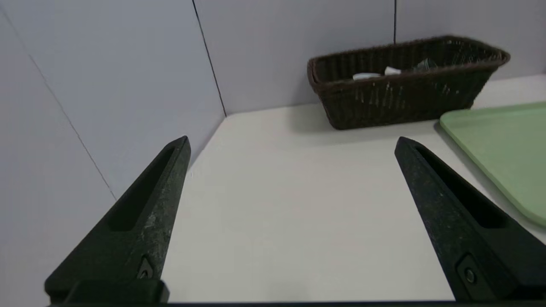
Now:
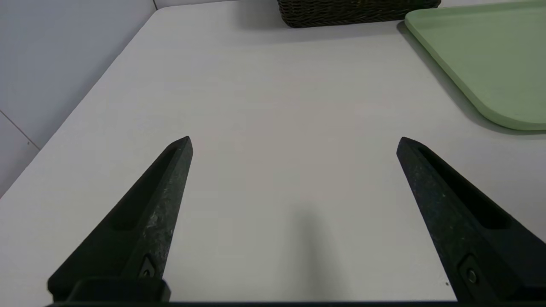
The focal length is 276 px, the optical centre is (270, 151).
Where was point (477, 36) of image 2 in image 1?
[513, 133]
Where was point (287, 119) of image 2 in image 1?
[336, 215]
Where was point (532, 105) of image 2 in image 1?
out of view
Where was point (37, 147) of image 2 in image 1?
hidden
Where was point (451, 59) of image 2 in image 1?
[488, 157]
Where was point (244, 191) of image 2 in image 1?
[301, 281]
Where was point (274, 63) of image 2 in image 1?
[324, 163]
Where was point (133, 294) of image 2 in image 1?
on the gripper
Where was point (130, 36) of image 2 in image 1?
[206, 139]
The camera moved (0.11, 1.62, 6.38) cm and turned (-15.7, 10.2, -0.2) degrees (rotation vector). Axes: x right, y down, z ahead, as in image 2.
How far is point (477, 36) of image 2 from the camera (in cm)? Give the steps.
Same point in image 1: (513, 133)
Lens distortion: small
Corrected for the turn = (513, 133) rotated by (15.7, -10.2, 0.2) degrees = (447, 62)
Disparity in x = 447 - 477 = -30 px
Pixels from centre = 447 - 270 = 177 px
Depth = (focal length * move right - pixels from centre * move ahead) / disparity = (276 * 0.11 - 177 * 6.38) / (-30) = (30.36 - 1129.26) / (-30) = -1098.9 / (-30) = 36.6 cm
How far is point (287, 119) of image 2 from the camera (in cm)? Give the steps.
Same point in image 1: (336, 215)
Lens distortion: small
Corrected for the turn = (336, 215) rotated by (15.7, -10.2, 0.2) degrees = (284, 138)
Disparity in y = 138 - 119 = 19 px
Pixels from centre = 138 - 151 = -13 px
Depth = (focal length * move down - pixels from centre * move ahead) / disparity = (276 * 1.62 - (-13) * 6.38) / 19 = (447.12 - (-82.94)) / 19 = 530.06 / 19 = 27.9 cm
